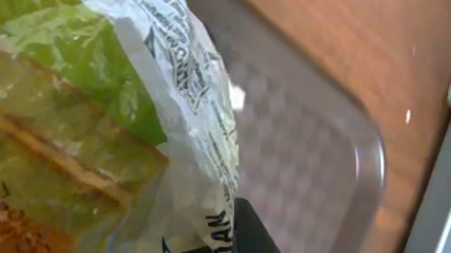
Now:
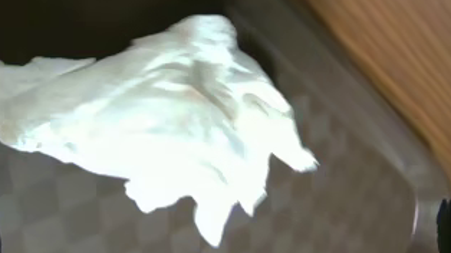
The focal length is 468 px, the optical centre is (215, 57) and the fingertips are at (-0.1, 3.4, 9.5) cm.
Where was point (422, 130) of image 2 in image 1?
[352, 90]
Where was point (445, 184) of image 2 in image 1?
[377, 134]
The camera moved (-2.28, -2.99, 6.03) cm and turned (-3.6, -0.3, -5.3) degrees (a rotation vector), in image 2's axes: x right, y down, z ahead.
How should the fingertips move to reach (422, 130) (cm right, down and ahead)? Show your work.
Same point in image 1: (352, 90)
Lens distortion: small
Without the rotation = (352, 90) rotated by (3.6, 0.3, 5.3) degrees = (352, 73)
Shift in x = 352 − 422 = -70 px
Pixels from centre = 352 − 215 = 137 px
Depth = (focal length × move right − pixels from centre × move ahead) ÷ shift = (468 × (-2.28) − 137 × 6.03) ÷ (-70) = (-1067.04 − 826.11) ÷ (-70) = -1893.15 ÷ (-70) = 27.0 cm
Right of the camera = (x − centre x) × depth ÷ focal length = (422 − 215) × 27.0 ÷ 468 = 11.9 cm
Down from the camera = (y − centre y) × depth ÷ focal length = (130 − 57) × 27.0 ÷ 468 = 4.2 cm
Offset = (right, down, depth) − fingertips = (11.9, 4.2, 27.0) − (-0.1, 3.4, 9.5) = (12.0, 0.8, 17.5) cm
Would the fingertips close on that exact spot? no
